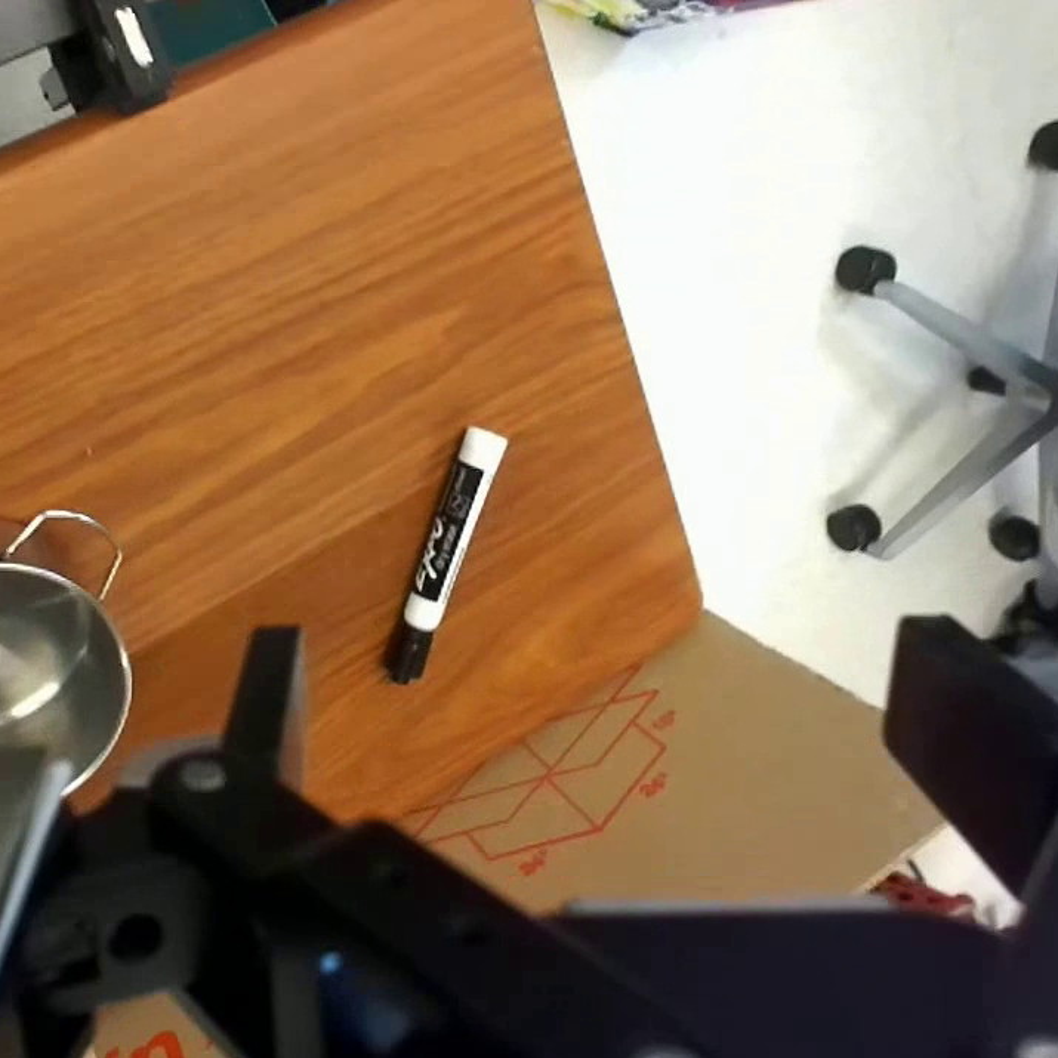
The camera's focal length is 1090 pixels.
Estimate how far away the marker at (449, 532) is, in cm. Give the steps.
True span ≈ 12.3 cm
Edges: (394, 683), (488, 430)
Apparent span = √((488 - 394)² + (683 - 430)²) = 270 px
Depth = focal length · true span / apparent span = 1090 · 12.3 / 270 = 49.7 cm
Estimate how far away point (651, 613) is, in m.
0.56
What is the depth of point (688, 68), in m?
1.26
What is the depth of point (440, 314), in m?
0.46
